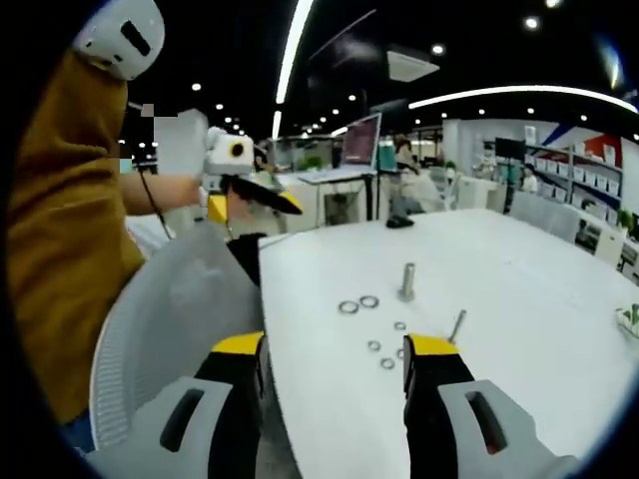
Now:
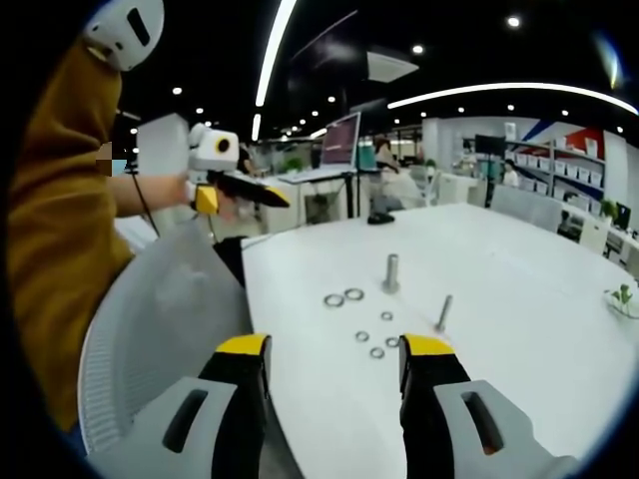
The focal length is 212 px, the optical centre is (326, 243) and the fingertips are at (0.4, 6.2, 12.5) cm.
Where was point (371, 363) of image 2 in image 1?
[381, 372]
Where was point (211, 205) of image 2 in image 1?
[220, 215]
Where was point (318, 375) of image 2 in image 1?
[328, 381]
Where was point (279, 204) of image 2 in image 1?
[292, 211]
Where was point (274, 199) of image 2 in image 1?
[288, 205]
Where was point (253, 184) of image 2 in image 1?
[267, 189]
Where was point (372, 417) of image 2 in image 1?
[377, 422]
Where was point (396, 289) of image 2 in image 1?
[412, 298]
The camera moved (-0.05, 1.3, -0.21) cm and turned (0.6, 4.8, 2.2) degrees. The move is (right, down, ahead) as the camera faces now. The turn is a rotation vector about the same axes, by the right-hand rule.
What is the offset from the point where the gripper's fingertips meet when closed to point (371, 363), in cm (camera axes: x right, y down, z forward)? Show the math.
Same point in image 1: (381, 372)
Lens distortion: too large to triangulate
Depth ≈ 22.4 cm
Right of the camera ≈ 5.4 cm
Down from the camera ≈ 14.5 cm
Offset = (right, down, depth) - fingertips = (5.4, 14.5, 22.4) - (0.4, 6.2, 12.5) = (5.0, 8.3, 9.9) cm
Between the fingers? no
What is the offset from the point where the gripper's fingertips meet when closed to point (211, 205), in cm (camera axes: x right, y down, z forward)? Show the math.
Same point in image 1: (220, 215)
Lens distortion: too large to triangulate
Depth ≈ 20.7 cm
Right of the camera ≈ -12.8 cm
Down from the camera ≈ -4.3 cm
Offset = (right, down, depth) - fingertips = (-12.8, -4.3, 20.7) - (0.4, 6.2, 12.5) = (-13.2, -10.5, 8.2) cm
Between the fingers? no
